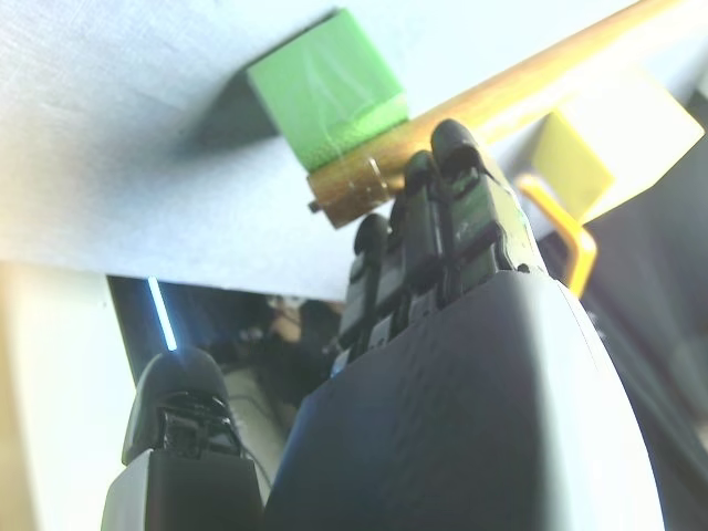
| deeper of point (120, 217) and point (585, 58) | point (120, 217) |
| camera-to-point (111, 128) distance (millimetres) | 170 |
| point (55, 170) distance from point (585, 58) (millimetres) | 253 |
| point (638, 206) to point (643, 31) straight line (millimetres) | 633 |
| point (643, 31) depth from viewpoint (millimetres) | 160 |
| point (638, 206) camera distance (millimetres) | 676 |
| distance from camera to point (55, 170) (millimetres) | 173 |
